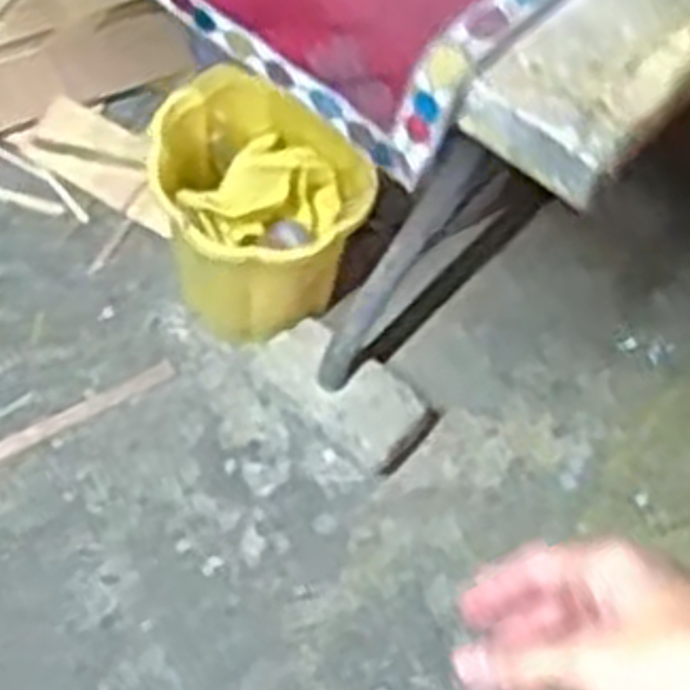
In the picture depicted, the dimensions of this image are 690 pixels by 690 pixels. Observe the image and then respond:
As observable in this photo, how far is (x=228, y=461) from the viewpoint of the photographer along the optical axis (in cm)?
155.6

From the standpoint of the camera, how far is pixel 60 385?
5.237ft

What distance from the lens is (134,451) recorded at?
1.55 metres

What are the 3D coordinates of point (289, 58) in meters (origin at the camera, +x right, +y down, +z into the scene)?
(-0.034, -0.175, 0.895)

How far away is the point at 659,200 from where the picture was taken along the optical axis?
175.2 cm

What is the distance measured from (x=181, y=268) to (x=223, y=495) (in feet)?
0.84

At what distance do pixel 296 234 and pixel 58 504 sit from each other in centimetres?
37.2

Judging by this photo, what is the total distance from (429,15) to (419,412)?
2.521ft

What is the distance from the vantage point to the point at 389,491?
1.54 metres

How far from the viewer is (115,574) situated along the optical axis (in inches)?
58.53

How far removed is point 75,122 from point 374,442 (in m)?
0.54

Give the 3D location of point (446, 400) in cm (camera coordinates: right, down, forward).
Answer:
(10.6, 5.7, 159.2)

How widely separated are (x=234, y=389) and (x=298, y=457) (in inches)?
3.94

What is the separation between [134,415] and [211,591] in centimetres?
21.1

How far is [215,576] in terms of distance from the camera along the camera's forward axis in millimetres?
1495

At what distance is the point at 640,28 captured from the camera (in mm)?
821

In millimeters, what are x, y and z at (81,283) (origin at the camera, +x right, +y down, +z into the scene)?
(-297, -69, 1651)

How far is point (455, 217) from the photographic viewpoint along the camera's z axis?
4.865 feet
